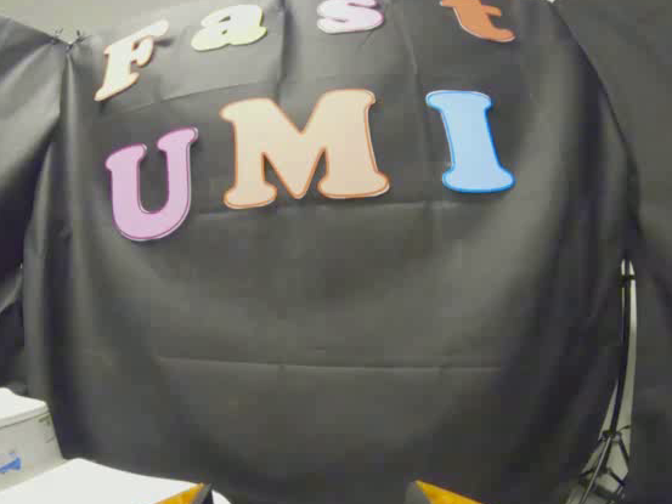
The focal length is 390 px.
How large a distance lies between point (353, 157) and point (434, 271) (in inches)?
13.54

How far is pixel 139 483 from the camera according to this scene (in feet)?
1.908

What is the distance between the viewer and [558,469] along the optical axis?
0.707m

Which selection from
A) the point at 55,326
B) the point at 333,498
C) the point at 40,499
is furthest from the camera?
the point at 55,326

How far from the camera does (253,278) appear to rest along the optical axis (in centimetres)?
83.8

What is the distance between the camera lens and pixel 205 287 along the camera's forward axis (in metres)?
0.846

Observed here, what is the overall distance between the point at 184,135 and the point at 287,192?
0.360 meters

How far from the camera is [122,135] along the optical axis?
98.0cm

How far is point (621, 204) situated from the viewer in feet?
2.660

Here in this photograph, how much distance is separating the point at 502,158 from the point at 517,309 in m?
0.404

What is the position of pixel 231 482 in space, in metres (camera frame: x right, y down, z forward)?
(-0.243, 0.605, 0.732)

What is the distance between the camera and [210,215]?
0.885 meters

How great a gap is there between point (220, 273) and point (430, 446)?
636 millimetres

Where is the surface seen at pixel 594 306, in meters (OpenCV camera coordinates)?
(0.615, 0.117, 0.771)

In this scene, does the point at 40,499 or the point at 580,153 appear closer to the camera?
the point at 40,499

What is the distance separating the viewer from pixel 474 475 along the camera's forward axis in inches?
27.46

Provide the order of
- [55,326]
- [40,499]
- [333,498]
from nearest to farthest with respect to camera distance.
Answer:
[40,499] → [333,498] → [55,326]

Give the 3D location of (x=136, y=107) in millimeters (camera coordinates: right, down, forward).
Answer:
(-576, -527, 988)

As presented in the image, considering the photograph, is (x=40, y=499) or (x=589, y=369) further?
(x=589, y=369)

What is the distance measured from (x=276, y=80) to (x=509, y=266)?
773mm

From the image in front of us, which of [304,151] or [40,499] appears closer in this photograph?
[40,499]

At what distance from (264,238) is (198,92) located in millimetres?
543

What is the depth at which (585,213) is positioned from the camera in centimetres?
80.7
